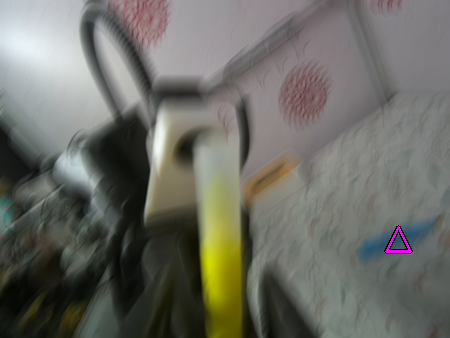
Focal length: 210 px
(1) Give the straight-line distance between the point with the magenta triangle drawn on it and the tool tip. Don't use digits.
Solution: Thirty-nine centimetres
